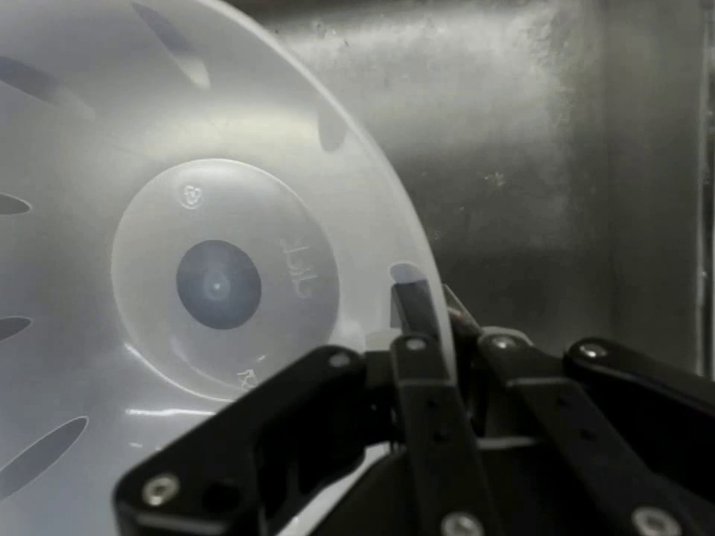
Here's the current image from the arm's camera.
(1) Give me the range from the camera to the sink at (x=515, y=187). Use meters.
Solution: The depth is 0.330 meters.
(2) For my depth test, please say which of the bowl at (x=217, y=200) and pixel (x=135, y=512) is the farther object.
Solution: The bowl at (x=217, y=200), I'd say.
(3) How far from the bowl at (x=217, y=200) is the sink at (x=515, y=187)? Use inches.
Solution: Best guess: 7.4 inches.
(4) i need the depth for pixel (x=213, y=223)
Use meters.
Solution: Roughly 0.225 meters.
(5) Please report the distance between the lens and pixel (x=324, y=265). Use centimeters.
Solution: 22.3 centimeters.
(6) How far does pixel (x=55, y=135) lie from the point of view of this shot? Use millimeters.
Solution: Approximately 195 millimeters.
